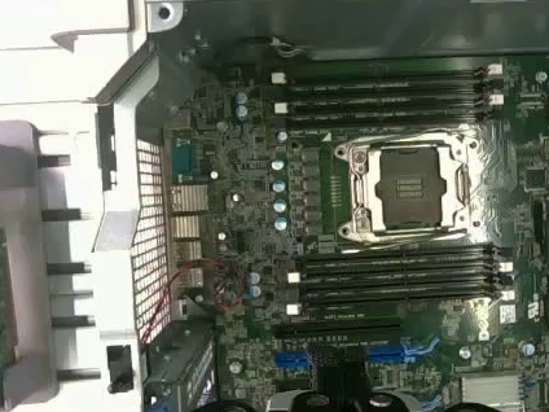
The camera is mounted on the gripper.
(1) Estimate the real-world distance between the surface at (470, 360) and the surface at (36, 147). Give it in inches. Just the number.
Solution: 13.9
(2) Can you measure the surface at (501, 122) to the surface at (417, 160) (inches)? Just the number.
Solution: 2.6
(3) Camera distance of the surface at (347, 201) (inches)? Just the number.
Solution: 14.1
